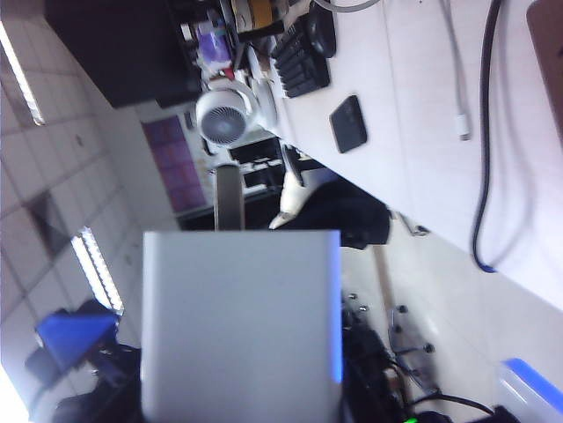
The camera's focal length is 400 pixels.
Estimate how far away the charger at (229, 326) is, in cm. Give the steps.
True span ~ 4.2 cm
Edges: (142, 326), (340, 326)
Span in the image = 340 - 142 = 198 px
Distance from the camera = focal length * true span / span in the image = 400 * 4.2 / 198 = 8.5 cm
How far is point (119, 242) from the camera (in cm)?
556.3
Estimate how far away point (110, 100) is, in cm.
140.1
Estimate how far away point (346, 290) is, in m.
4.646
